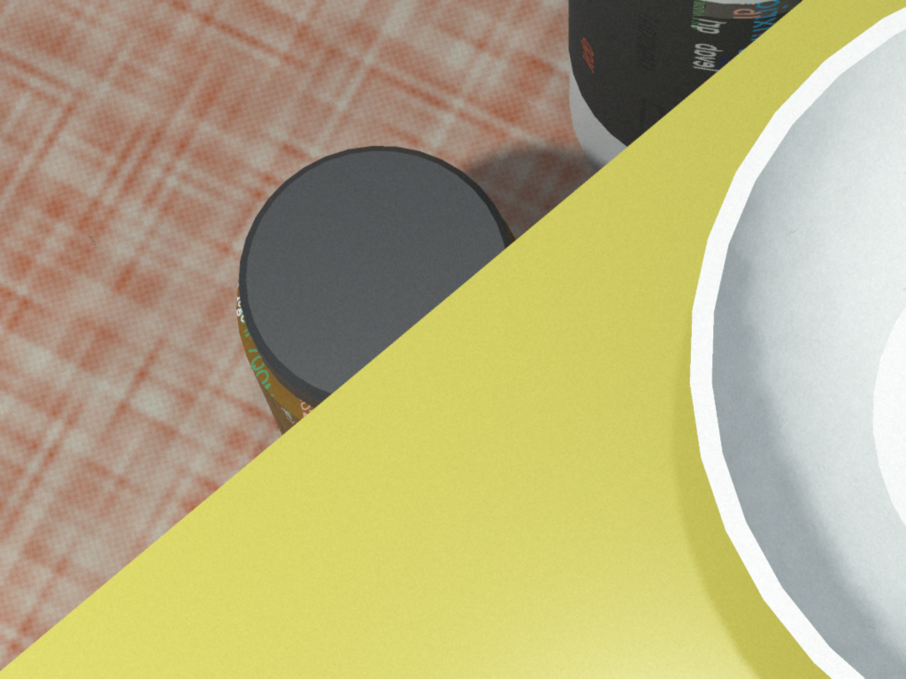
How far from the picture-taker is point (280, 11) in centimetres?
73.9

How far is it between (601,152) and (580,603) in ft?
1.066

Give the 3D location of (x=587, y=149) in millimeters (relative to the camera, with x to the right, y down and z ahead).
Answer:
(37, -52, 716)

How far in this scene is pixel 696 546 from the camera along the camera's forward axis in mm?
393

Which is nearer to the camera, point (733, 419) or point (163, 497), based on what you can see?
point (733, 419)

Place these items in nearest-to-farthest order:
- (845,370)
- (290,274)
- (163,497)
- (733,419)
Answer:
(733,419)
(845,370)
(290,274)
(163,497)

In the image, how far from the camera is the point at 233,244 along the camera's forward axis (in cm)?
72.0

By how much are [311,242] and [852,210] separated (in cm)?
21.7

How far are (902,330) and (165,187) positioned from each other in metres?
0.363

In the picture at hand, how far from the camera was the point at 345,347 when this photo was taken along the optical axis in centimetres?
57.9

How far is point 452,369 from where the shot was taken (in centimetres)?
40.3

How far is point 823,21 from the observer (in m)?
0.416

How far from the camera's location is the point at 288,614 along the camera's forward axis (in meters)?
0.393

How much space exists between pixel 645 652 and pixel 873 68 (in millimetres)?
93

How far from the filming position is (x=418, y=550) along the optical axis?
0.395 meters

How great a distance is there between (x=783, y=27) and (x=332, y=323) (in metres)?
0.189

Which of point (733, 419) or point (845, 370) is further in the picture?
point (845, 370)

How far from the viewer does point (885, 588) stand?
378 mm

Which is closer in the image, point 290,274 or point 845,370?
point 845,370

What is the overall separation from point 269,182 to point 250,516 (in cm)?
33.5

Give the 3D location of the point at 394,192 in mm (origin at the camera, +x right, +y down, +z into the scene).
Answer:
(-13, -34, 589)

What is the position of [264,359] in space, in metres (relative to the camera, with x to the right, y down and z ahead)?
(-0.043, 0.004, 0.585)

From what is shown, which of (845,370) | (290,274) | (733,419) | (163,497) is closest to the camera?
(733,419)
